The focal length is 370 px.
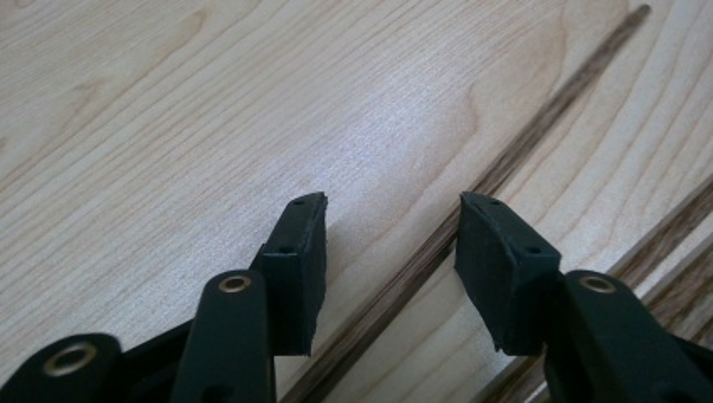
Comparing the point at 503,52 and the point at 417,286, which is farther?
the point at 503,52

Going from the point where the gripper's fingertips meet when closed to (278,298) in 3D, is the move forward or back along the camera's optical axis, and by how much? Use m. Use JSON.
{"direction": "back", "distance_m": 0.041}

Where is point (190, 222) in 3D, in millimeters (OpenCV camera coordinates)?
(-52, 6, 114)

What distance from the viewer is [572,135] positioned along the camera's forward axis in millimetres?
123

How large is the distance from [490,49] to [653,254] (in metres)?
0.087

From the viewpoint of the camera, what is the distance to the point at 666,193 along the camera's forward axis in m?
0.116

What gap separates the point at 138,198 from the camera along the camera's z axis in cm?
11.7

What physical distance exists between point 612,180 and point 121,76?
0.571ft

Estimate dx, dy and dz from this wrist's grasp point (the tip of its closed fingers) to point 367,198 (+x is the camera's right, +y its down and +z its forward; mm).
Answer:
(-6, -8, 2)

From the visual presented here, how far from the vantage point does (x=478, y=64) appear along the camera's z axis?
133mm

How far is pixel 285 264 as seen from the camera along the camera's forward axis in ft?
0.230

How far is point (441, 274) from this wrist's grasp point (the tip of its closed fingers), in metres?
0.022

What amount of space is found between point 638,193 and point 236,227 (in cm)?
12.8

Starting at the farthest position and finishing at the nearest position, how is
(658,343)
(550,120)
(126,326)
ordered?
(550,120) > (126,326) > (658,343)

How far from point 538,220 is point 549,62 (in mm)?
62

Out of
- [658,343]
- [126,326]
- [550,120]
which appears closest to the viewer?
[658,343]

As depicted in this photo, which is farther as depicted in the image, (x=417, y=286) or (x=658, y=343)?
(x=417, y=286)

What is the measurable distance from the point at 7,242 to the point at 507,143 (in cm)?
16.2

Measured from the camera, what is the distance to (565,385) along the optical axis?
0.065 meters

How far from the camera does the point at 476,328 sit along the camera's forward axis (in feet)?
0.337

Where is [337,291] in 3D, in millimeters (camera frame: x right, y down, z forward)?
(-6, 26, 106)

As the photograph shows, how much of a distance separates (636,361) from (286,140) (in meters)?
0.105

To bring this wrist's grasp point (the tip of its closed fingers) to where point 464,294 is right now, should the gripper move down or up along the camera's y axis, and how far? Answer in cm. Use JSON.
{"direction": "down", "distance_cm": 2.0}

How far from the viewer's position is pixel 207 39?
138mm

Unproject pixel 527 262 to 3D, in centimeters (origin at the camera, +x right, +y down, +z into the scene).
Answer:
(3.2, 1.1, 6.8)

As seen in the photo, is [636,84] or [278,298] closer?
[278,298]

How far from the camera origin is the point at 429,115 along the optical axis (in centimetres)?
12.6
